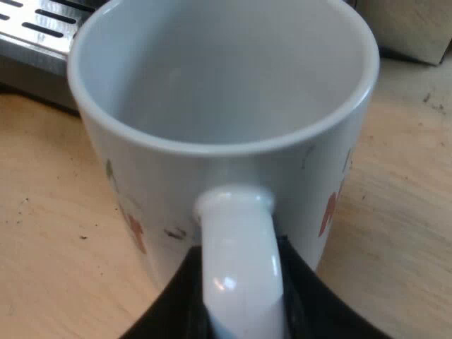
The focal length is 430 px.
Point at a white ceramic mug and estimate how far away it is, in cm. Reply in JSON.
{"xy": [222, 107], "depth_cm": 18.0}
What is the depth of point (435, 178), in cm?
31.2
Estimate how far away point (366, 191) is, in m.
0.308
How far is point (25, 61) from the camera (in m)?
0.313
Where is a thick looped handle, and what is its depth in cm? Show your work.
Pixel: (242, 279)
Edge pixels: (203, 266), (279, 260)
Apparent size = √((279 - 203)² + (266 - 260)²) = 76 px
True size ≈ 1.6 cm
Depth = focal length · true size / apparent size = 430 · 1.6 / 76 = 9.1 cm
